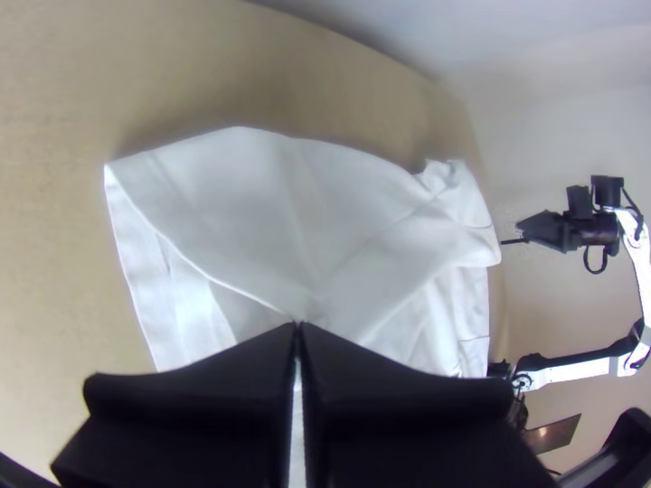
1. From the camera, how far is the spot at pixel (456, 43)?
It's roughly 0.734 metres from the lens.
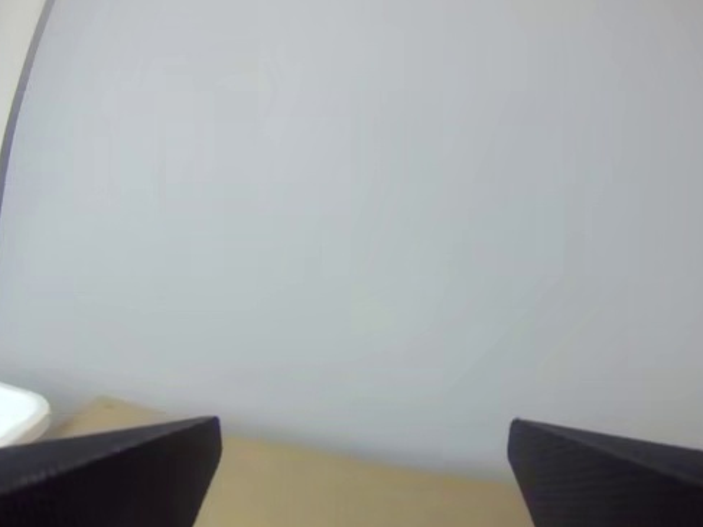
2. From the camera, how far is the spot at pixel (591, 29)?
It's roughly 0.734 metres from the lens.
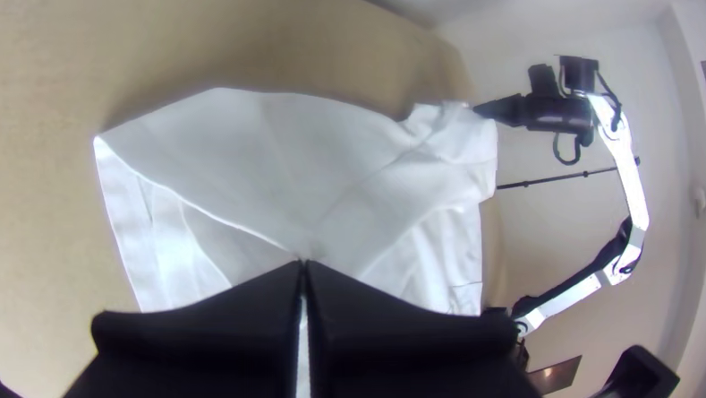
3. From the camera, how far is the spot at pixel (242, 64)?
It's roughly 0.242 metres from the lens.
